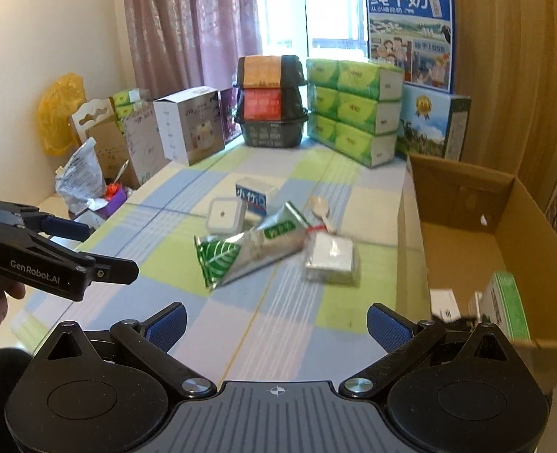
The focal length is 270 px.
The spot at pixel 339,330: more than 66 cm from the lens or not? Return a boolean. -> false
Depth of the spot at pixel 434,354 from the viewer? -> approximately 7.1 cm
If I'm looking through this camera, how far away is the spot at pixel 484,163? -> approximately 67.5 cm
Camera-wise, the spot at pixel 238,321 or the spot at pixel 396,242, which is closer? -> the spot at pixel 238,321
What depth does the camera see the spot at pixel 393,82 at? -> approximately 52.5 cm
